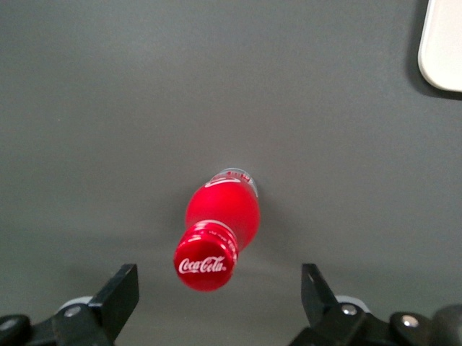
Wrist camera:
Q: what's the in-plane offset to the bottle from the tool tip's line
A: 0.004m right and 0.031m up.
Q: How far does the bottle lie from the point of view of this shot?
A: 0.138m.
